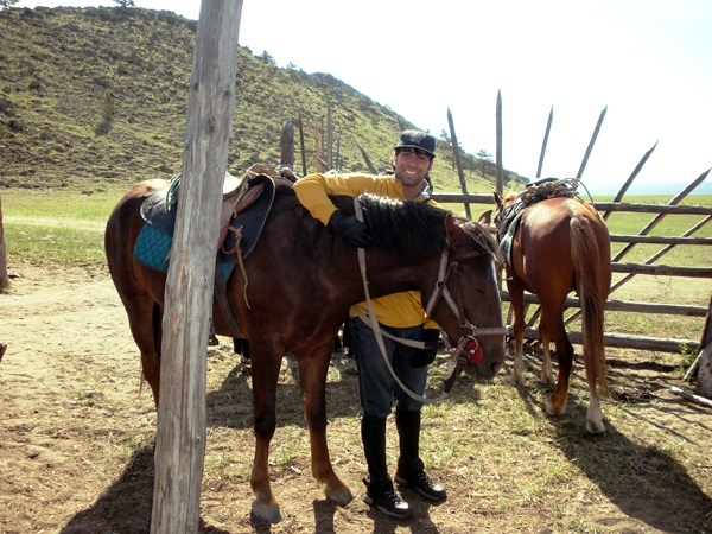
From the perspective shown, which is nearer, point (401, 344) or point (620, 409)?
point (401, 344)

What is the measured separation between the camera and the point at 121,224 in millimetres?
4469

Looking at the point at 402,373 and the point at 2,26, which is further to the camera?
the point at 2,26

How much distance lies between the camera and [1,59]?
39.4 m

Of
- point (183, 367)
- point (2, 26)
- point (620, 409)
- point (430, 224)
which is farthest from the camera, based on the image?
point (2, 26)

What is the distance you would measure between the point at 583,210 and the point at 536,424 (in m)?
1.91

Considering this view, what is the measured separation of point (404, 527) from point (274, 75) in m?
56.8

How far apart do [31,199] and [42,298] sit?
17928mm

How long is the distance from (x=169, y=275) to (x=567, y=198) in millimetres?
4231

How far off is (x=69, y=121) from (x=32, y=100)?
10.1 feet

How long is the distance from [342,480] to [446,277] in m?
1.68

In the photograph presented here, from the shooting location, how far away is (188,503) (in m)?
2.46

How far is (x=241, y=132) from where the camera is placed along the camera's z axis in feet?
130

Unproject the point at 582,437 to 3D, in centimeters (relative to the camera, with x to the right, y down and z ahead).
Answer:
(186, 140, 475)

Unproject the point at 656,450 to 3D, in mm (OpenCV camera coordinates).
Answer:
(2339, 1425, 4488)

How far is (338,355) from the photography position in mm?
6746

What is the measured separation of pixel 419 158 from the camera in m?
3.45

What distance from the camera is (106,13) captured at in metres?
54.3

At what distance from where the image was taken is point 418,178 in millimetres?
3508

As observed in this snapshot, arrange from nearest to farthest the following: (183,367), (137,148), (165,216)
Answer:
(183,367)
(165,216)
(137,148)

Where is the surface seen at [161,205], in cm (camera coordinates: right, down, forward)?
(-135, -43, 402)

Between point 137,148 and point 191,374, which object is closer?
point 191,374

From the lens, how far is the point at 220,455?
4.17 metres
